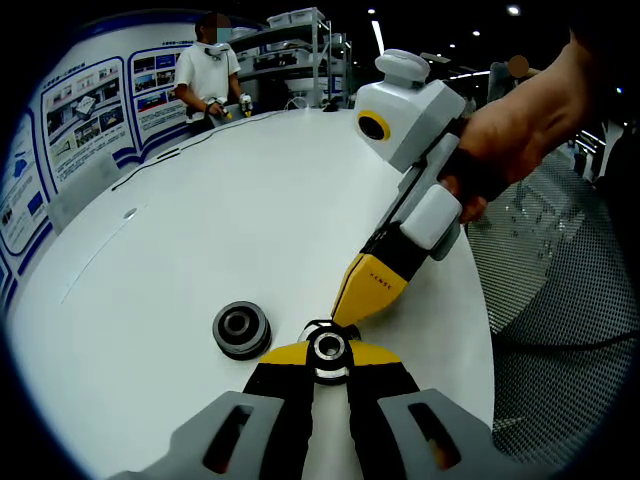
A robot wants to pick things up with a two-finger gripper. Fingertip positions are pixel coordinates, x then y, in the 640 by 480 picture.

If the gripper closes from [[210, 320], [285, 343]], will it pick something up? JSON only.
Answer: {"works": true}

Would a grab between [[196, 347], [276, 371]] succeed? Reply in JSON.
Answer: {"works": false, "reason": "slips"}

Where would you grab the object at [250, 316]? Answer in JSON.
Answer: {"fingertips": [[211, 357], [275, 309]]}

